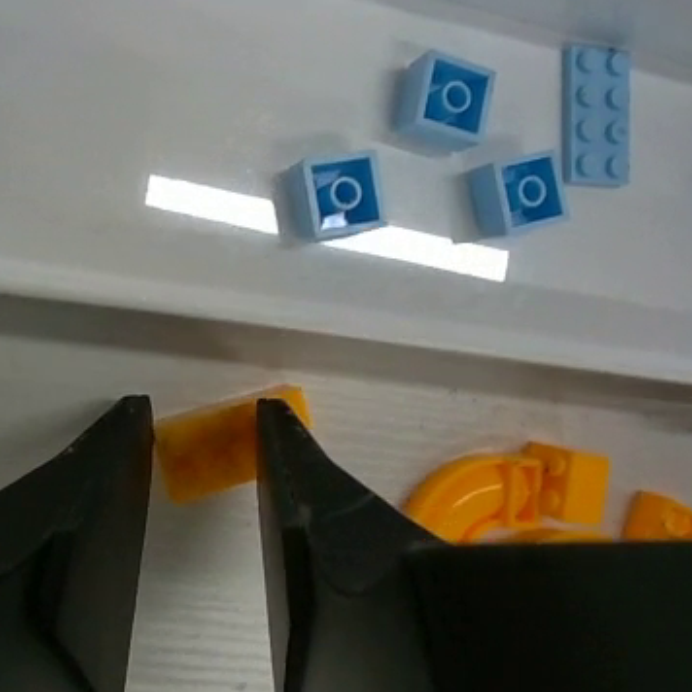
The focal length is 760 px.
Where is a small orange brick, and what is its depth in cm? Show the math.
Pixel: (207, 446)
Edge pixels: (224, 403), (247, 481)
Apparent span = √((247 - 224)² + (481 - 403)²) = 81 px
Actual span ≈ 1.6 cm
Distance from the camera = focal length · actual span / apparent span = 760 · 1.6 / 81 = 15.0 cm
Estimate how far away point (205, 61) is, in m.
0.156
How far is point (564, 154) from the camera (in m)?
0.176
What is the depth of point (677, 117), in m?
0.185
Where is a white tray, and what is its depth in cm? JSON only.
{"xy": [115, 76], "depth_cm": 15.2}
